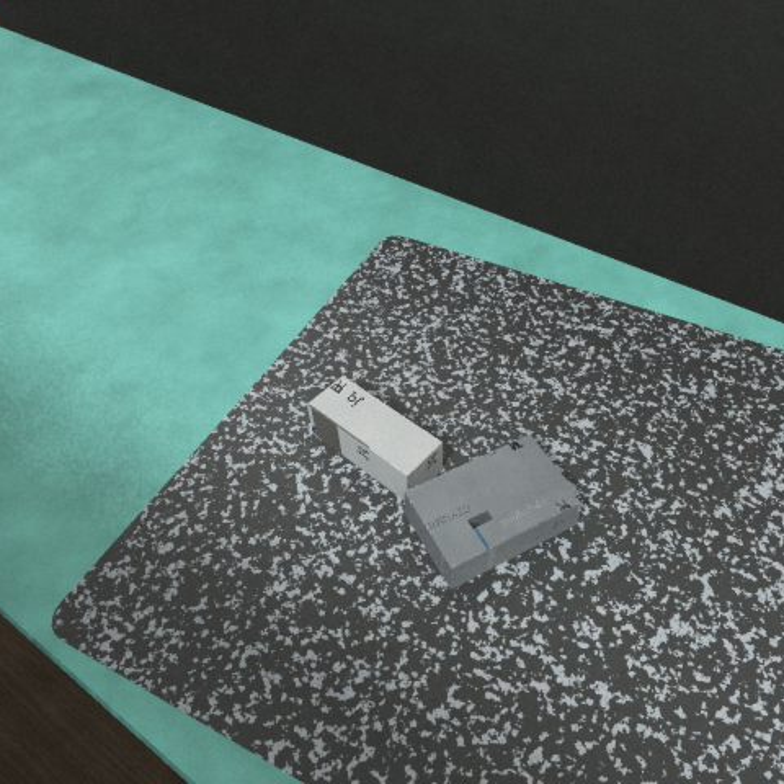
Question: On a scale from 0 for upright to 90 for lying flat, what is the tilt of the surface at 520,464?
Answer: about 90°

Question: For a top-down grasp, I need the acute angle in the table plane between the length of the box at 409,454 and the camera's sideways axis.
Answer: about 42°

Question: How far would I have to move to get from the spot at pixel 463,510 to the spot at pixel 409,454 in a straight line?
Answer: about 5 cm

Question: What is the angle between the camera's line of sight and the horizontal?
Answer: about 49°

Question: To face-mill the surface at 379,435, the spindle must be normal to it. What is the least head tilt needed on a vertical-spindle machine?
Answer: about 0°

